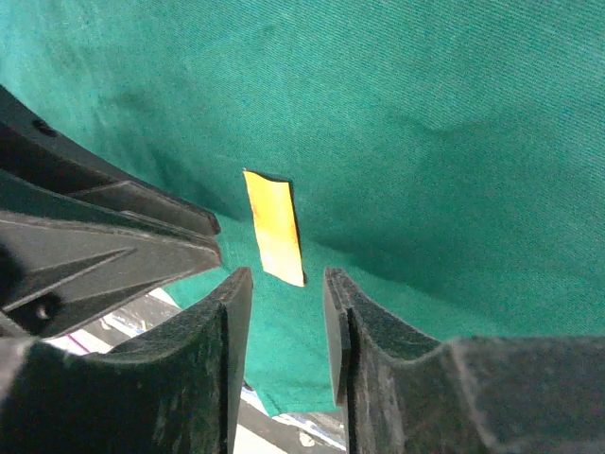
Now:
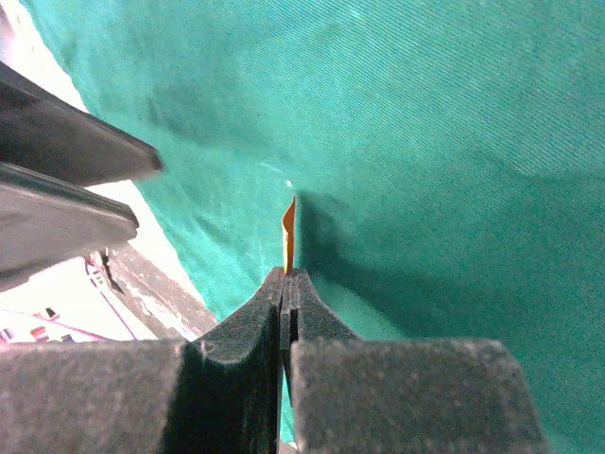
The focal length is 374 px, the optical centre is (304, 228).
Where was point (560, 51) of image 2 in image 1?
[443, 33]
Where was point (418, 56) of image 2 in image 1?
[341, 45]
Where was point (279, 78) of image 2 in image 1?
[224, 76]
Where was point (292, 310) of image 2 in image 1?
on the gripper
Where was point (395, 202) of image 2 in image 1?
[339, 170]
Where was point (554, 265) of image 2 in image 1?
[466, 197]
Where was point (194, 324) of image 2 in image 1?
hidden
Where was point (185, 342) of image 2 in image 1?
on the gripper
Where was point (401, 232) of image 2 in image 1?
[347, 194]
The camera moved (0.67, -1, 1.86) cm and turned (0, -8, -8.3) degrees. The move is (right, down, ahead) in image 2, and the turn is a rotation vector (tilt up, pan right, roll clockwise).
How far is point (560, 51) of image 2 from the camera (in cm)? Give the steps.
Match in image 1: (443, 33)
Lens distortion: small
Without the rotation = (443, 33) rotated by (0, 8, 8.3) degrees = (536, 47)
Disparity in x = 536 − 560 = -24 px
Pixels from centre = 536 − 304 = 232 px
Depth = (focal length × move right − pixels from centre × move ahead) / disparity = (374 × 0.67 − 232 × 1.86) / (-24) = (250.58 − 431.52) / (-24) = -180.94 / (-24) = 7.5 cm
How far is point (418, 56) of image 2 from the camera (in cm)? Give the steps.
Match in image 1: (341, 45)
Lens distortion: small
Without the rotation = (341, 45) rotated by (0, 8, 8.3) degrees = (422, 51)
Disparity in y = 51 − 56 = -5 px, too small to triangulate
Estimated depth ≈ 9.1 cm
